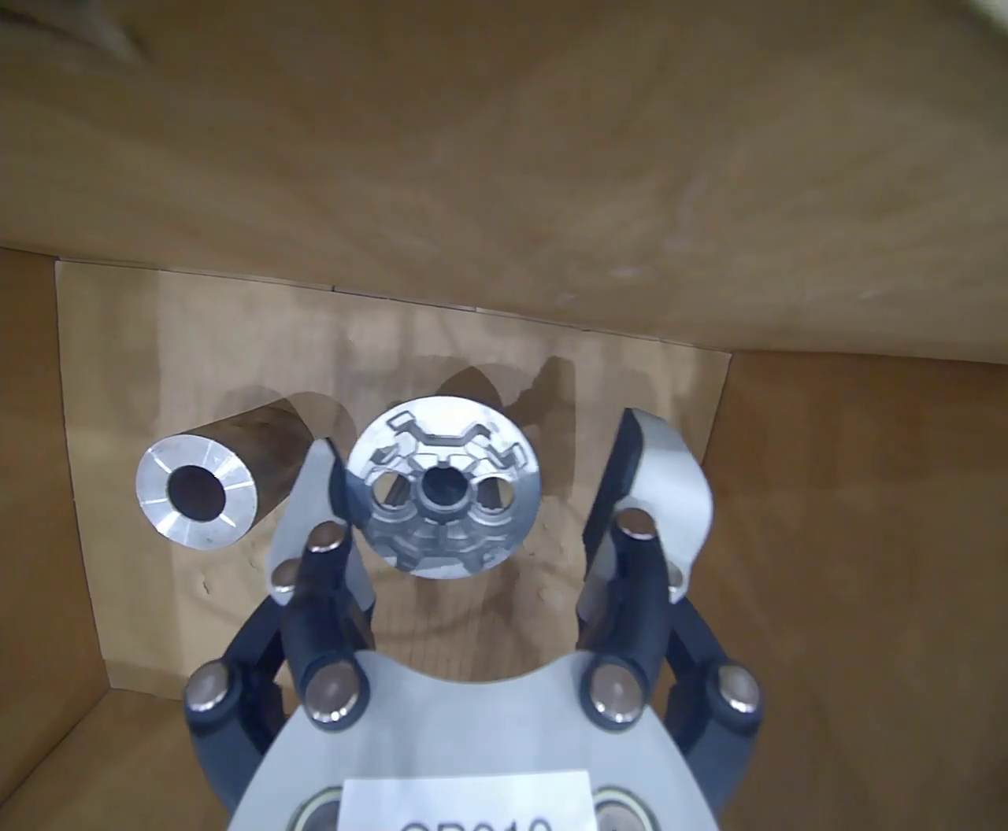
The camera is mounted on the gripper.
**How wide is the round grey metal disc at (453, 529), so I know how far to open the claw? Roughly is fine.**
52 mm

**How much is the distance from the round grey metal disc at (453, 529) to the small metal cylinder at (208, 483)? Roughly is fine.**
87 mm

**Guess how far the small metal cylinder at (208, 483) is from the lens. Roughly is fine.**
127 mm

